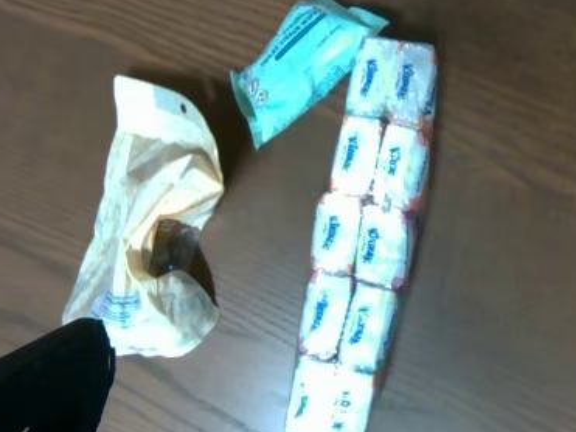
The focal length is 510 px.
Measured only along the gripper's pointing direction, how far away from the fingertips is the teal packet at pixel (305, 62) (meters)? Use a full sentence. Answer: The remaining forward travel before the fingers are even with the teal packet at pixel (305, 62) is 0.296 meters.
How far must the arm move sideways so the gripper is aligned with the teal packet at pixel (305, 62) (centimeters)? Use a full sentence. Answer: The sideways correction needed to align the end effector with the teal packet at pixel (305, 62) is 3.3 centimeters to the left.
